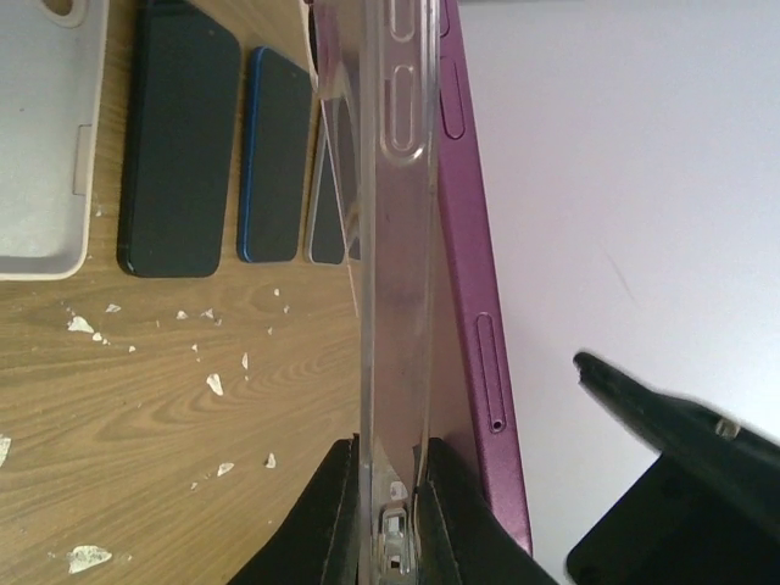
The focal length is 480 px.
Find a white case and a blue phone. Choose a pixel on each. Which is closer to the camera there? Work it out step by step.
White case: pixel (43, 135), depth ≈ 19.4 cm
Blue phone: pixel (274, 151), depth ≈ 34.1 cm
Compare the depths: 19.4 < 34.1
Closer: white case
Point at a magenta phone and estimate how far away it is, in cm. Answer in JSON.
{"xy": [469, 244], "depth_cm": 8.5}
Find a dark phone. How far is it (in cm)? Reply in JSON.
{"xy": [177, 146], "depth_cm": 25.6}
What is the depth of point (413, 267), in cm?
7.0
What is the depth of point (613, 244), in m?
0.68
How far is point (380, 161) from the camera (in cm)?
6.7
